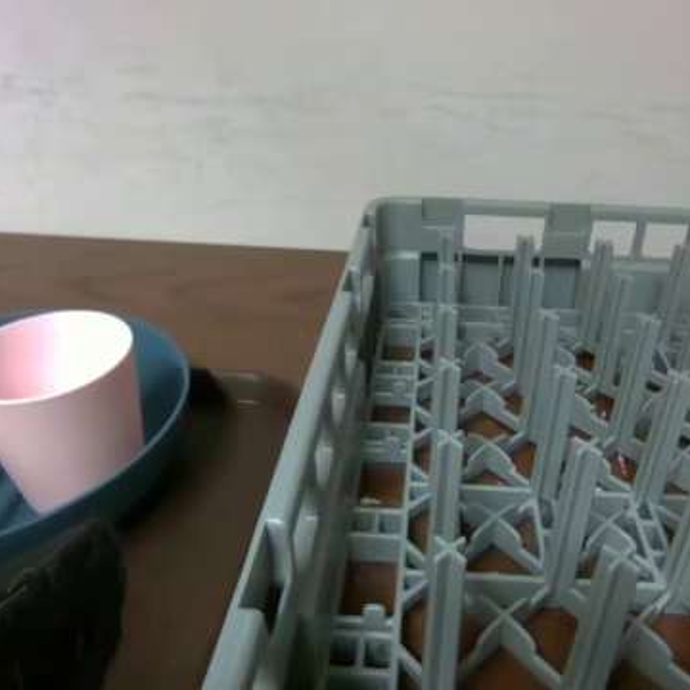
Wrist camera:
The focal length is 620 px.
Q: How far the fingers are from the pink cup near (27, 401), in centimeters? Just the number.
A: 22.3
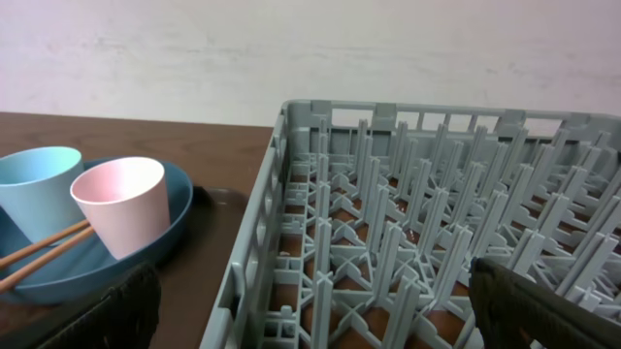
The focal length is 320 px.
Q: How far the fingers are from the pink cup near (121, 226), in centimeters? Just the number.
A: 23.7
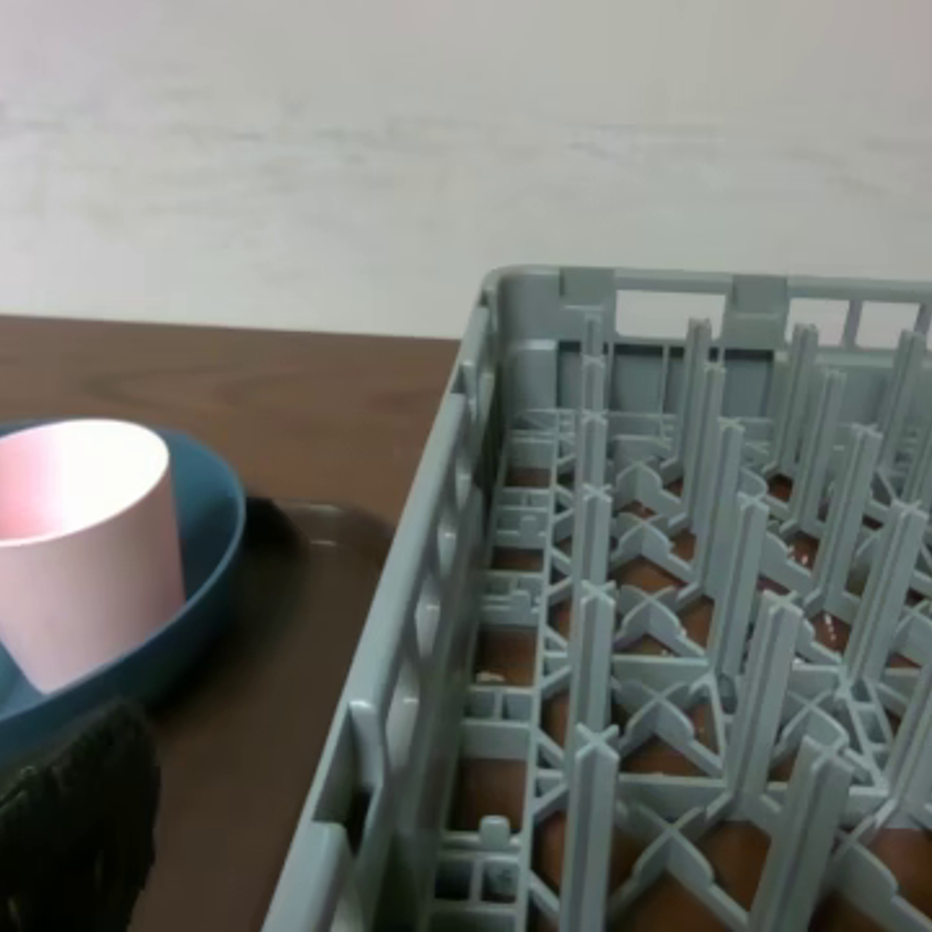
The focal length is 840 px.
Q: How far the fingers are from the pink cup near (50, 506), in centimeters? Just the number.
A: 28.5
